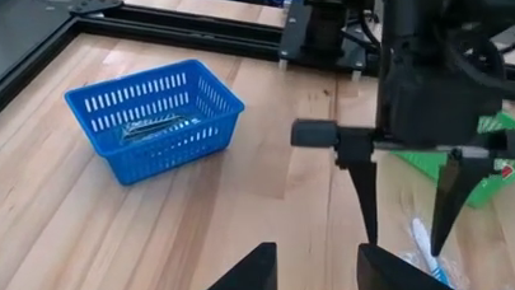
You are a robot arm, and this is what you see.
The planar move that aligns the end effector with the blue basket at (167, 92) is 14.6 centimetres to the left and 0.2 centimetres up.
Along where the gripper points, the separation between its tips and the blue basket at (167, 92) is 39.7 centimetres.
